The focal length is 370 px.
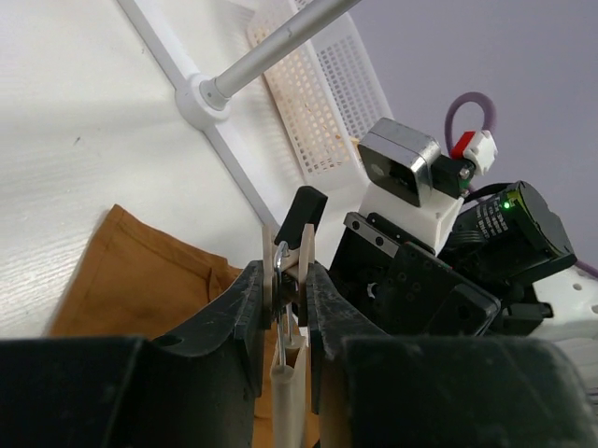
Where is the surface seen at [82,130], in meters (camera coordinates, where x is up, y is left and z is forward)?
(0.081, 0.178, 0.294)

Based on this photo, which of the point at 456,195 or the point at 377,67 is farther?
the point at 377,67

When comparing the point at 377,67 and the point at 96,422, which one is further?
the point at 377,67

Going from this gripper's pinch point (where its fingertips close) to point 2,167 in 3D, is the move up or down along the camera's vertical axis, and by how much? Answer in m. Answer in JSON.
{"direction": "up", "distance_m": 0.057}

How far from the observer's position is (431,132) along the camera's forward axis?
730 millimetres

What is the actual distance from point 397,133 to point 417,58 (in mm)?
599

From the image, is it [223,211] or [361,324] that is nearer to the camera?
[361,324]

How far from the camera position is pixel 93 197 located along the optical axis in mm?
284

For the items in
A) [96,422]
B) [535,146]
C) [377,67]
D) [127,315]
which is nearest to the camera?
[96,422]

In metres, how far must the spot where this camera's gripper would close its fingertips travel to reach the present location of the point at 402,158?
0.092

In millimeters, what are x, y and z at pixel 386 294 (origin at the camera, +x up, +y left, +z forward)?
(-41, -53, 228)

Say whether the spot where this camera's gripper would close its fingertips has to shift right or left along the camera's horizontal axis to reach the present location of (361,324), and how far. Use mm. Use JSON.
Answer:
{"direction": "right", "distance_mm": 19}

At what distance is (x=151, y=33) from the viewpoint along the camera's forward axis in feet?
1.228

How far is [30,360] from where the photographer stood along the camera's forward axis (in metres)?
0.033

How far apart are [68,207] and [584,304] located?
41.4cm

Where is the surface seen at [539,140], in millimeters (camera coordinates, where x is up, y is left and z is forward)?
(160, -428, 651)

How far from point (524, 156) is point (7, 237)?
0.757 metres

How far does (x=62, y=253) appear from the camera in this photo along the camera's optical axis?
0.829 ft

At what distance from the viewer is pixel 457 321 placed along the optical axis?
18.5 cm

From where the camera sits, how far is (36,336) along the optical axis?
0.226 metres

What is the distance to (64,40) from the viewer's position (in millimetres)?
307

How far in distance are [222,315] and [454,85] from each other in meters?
0.734

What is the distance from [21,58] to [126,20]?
134 mm

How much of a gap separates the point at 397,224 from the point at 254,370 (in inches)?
6.43

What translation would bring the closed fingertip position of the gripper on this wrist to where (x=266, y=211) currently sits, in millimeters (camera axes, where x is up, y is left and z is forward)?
(37, 36, 285)

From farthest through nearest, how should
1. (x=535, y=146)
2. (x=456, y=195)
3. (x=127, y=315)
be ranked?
1. (x=535, y=146)
2. (x=127, y=315)
3. (x=456, y=195)

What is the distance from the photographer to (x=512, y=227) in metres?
0.237
